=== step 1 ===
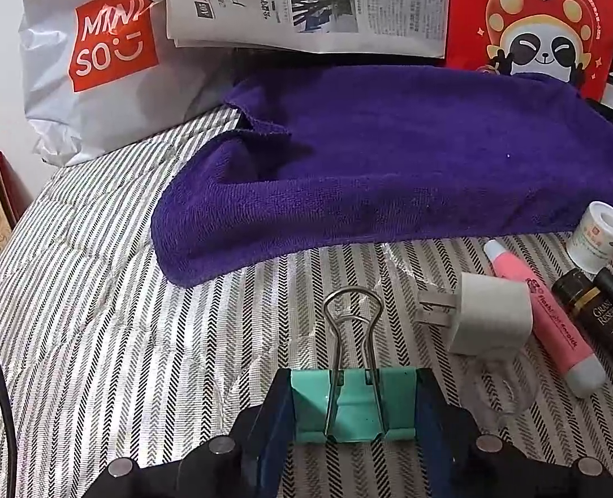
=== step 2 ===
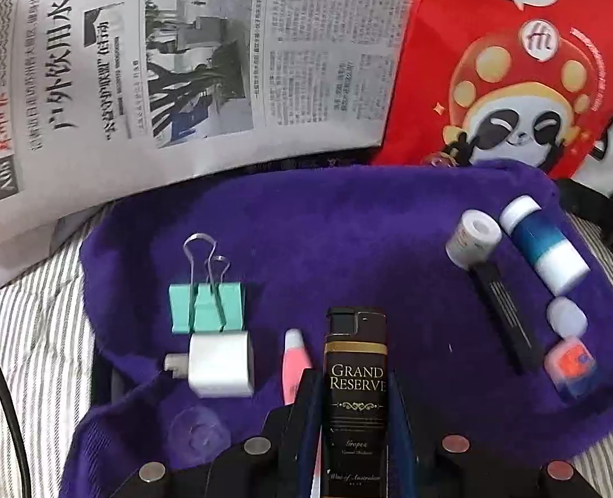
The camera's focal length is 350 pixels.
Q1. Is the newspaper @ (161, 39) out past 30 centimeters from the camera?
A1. no

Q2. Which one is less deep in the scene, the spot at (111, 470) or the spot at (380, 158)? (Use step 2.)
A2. spot at (111, 470)

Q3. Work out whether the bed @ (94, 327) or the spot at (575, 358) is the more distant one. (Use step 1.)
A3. bed @ (94, 327)

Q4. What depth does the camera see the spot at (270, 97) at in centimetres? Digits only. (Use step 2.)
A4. 19.8

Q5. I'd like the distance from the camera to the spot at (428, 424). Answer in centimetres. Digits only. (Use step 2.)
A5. 7.8

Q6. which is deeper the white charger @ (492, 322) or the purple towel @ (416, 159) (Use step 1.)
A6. purple towel

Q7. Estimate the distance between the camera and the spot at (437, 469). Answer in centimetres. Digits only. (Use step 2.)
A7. 6.3

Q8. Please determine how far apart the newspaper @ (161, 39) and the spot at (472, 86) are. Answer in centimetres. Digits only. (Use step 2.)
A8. 20.0

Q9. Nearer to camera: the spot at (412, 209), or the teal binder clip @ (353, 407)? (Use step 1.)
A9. teal binder clip @ (353, 407)

